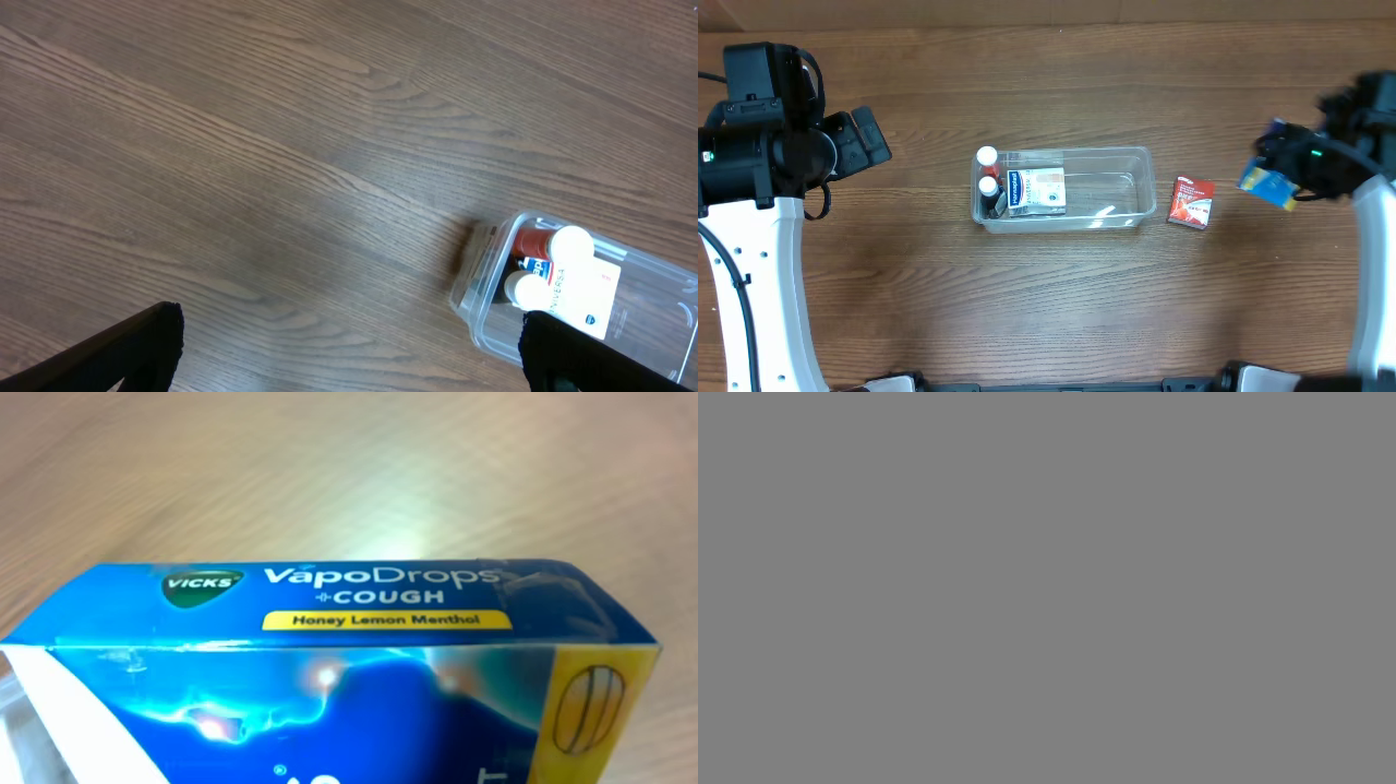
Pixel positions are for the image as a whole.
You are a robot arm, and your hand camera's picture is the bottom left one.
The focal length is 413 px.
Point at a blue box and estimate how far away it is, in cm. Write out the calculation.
Location: (322, 696)
Edges: (33, 704), (632, 704)
Size in pixels = 632 − 33 = 599 px
Real size ≈ 8.3 cm
Distance = focal length × real size ÷ size in pixels = 413 × 8.3 ÷ 599 = 5.7 cm
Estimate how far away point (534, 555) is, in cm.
27.9
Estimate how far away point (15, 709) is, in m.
0.349
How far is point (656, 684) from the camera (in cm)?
26.7
